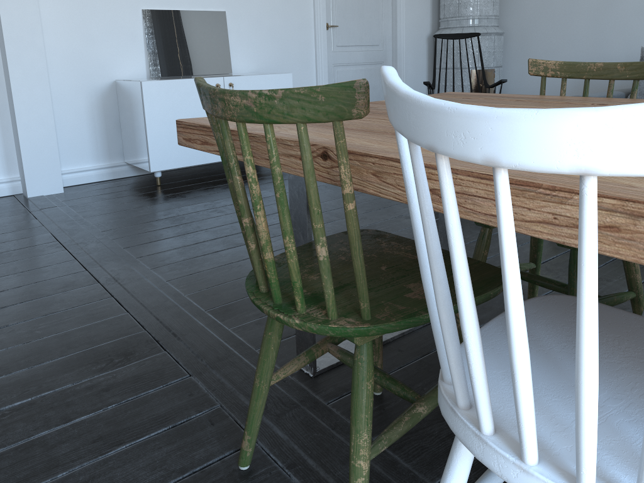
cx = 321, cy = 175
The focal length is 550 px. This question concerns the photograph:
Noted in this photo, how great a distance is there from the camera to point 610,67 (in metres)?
1.56

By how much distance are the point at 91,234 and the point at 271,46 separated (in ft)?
8.50

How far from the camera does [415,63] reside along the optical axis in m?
5.96

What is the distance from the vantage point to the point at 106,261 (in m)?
2.44

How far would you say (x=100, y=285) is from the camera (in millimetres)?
2191

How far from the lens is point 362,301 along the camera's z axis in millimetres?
866

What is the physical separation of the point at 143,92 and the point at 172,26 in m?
0.86

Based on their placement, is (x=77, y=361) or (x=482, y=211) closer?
(x=482, y=211)

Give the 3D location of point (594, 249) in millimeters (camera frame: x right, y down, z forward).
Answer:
(211, 57, 429)

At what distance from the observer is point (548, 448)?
1.93ft

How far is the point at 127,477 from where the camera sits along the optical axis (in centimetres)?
117

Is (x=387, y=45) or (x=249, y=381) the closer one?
(x=249, y=381)

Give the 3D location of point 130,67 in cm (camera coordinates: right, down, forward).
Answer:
(-143, -81, 414)

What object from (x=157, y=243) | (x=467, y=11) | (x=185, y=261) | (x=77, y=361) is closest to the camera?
(x=77, y=361)

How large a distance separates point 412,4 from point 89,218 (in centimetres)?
405

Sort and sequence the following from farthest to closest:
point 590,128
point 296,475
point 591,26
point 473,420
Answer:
point 591,26, point 296,475, point 473,420, point 590,128

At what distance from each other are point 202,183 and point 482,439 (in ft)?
11.4

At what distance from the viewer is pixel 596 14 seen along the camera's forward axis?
5130 millimetres

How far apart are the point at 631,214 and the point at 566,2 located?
5.51m

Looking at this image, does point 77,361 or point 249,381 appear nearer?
point 249,381

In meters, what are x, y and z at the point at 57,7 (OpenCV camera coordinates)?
(-1.81, -1.15, 3.78)

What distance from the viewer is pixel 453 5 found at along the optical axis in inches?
222

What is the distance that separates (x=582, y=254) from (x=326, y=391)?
3.76 ft
